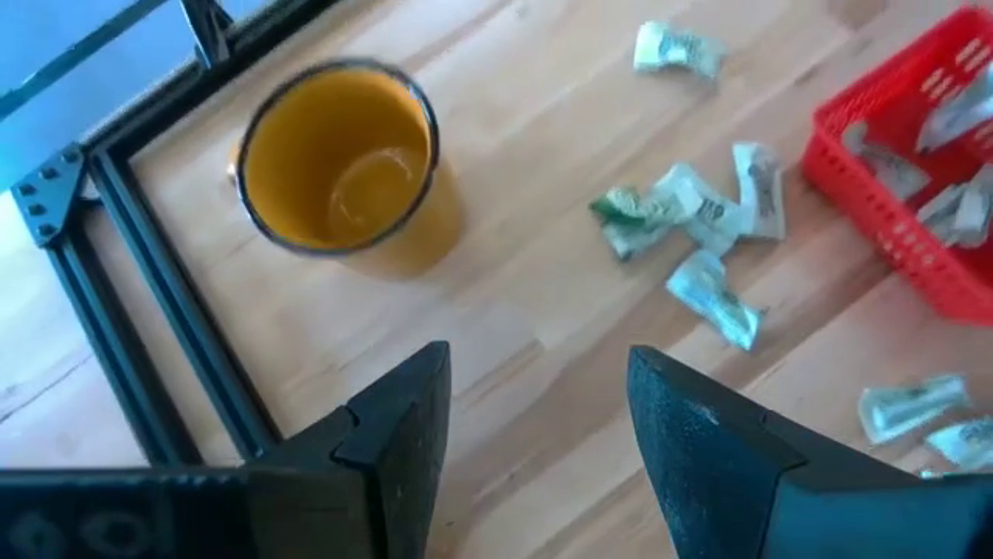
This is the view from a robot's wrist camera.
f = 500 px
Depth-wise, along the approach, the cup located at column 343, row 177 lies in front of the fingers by 25.0 cm.
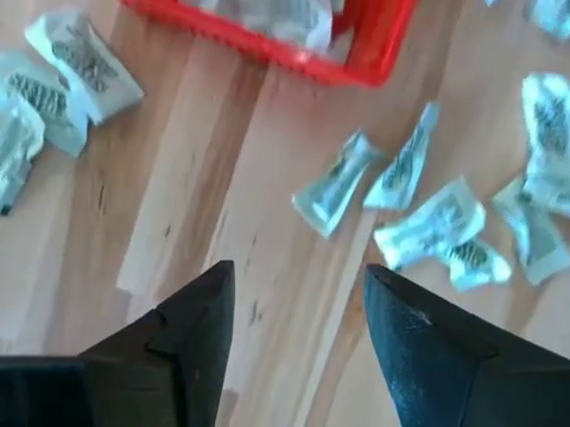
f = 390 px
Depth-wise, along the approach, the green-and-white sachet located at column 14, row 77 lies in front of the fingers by 12.4 cm.
